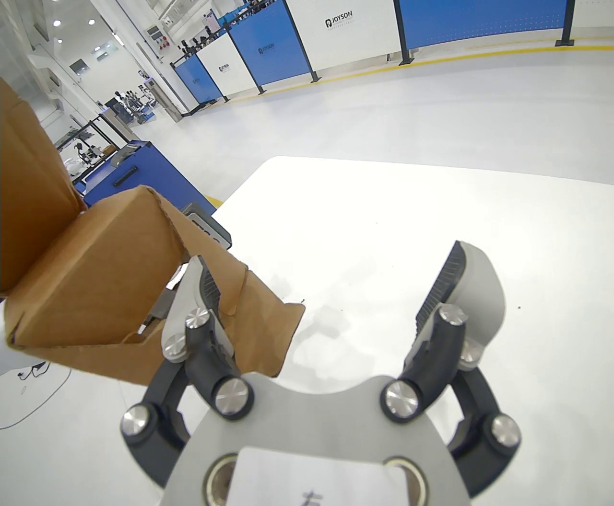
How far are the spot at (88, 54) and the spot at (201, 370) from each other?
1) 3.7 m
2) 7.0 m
2
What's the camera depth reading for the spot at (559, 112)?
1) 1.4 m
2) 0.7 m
1
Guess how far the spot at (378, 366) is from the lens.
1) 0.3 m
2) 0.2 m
1
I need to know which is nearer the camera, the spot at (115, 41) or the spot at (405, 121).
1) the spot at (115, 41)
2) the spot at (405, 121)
2
